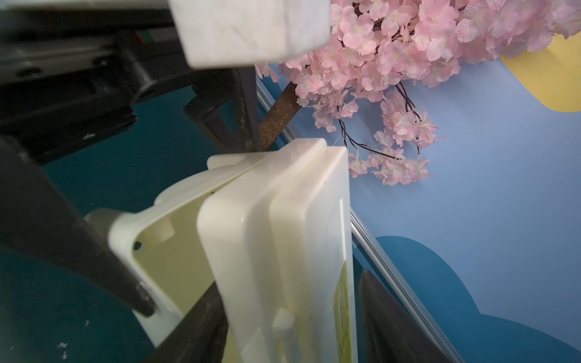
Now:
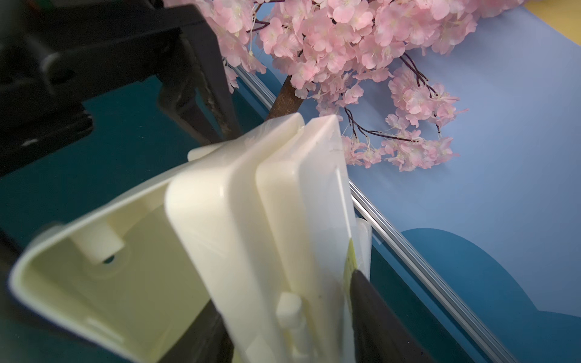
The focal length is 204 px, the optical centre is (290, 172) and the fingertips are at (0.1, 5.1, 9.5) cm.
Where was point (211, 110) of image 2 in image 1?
[241, 127]
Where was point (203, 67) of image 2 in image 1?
[244, 93]
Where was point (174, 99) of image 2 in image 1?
[204, 109]
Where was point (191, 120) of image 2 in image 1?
[214, 129]
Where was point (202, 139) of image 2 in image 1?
[223, 148]
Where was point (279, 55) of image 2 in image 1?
[290, 66]
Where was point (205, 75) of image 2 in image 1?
[243, 100]
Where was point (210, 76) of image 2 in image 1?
[247, 101]
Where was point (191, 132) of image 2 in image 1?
[212, 140]
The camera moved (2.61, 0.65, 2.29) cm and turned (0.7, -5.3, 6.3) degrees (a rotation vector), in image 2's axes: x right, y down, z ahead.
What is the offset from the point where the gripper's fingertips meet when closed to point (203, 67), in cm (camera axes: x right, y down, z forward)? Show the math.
Same point in image 1: (244, 93)
Lens distortion: small
Corrected for the turn = (244, 93) rotated by (-0.7, 5.3, -6.3) degrees = (256, 102)
Parallax in x = 256 - 203 = 53 px
Pixels from centre = 256 - 290 = -34 px
Depth = (focal length * move right - pixels from centre * move ahead) / parallax = (204 * 2.61 - (-34) * 2.29) / 53 = (532.44 - (-77.86)) / 53 = 610.3 / 53 = 11.5 cm
Right of the camera ~ -4.9 cm
Down from the camera ~ -5.5 cm
Offset = (right, down, depth) - fingertips = (-4.9, -5.5, 11.5) - (0.1, 5.1, 9.5) = (-5.0, -10.6, 2.0) cm
Between the fingers? no
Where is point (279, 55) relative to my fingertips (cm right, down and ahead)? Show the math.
Same point in image 1: (290, 66)
Lens distortion: small, but non-square pixels can throw off triangulation
Estimated depth ~ 26.6 cm
Right of the camera ~ -1.5 cm
Down from the camera ~ -14.2 cm
Offset = (right, down, depth) - fingertips = (-1.5, -14.2, 26.6) - (0.1, 5.1, 9.5) = (-1.6, -19.3, 17.1) cm
Between the fingers? no
